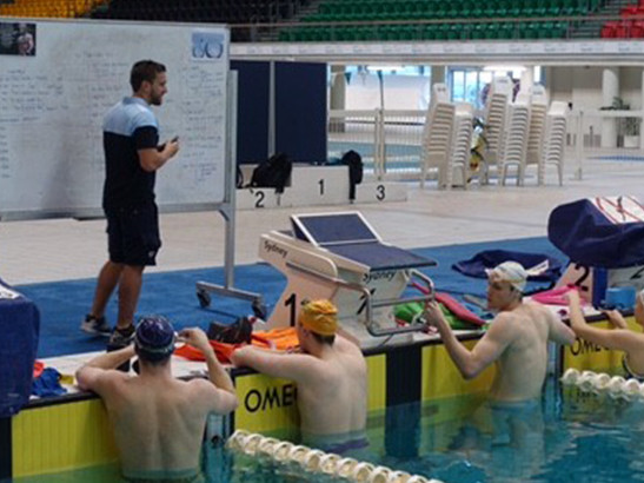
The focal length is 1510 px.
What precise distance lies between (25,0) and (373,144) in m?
25.1

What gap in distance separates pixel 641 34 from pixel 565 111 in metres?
7.78

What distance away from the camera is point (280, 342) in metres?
7.30

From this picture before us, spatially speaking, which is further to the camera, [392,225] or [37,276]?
[392,225]

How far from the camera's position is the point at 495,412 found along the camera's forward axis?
762 centimetres

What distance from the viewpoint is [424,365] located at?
770 cm

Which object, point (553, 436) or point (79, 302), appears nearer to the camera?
point (553, 436)

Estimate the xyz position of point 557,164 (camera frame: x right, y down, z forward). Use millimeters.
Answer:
(3301, -1081, 21152)

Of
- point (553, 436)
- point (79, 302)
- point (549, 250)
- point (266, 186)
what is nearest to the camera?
point (553, 436)

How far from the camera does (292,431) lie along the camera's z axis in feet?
23.0

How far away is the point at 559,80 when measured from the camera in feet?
118

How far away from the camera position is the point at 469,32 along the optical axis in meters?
31.1

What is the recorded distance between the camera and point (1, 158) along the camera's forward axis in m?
8.35

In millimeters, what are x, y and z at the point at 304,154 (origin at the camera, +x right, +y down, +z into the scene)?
(-203, -993, 17280)

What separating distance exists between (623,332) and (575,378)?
362 mm

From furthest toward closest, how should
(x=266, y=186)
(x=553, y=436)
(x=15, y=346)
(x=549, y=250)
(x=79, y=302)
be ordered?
(x=266, y=186), (x=549, y=250), (x=79, y=302), (x=553, y=436), (x=15, y=346)

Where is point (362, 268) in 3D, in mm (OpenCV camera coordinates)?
(196, 130, 7366)

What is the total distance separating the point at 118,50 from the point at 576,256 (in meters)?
2.97

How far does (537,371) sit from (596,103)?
27669 mm

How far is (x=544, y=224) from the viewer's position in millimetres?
15193

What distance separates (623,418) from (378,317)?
4.38 feet

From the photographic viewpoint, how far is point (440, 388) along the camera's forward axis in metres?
7.79
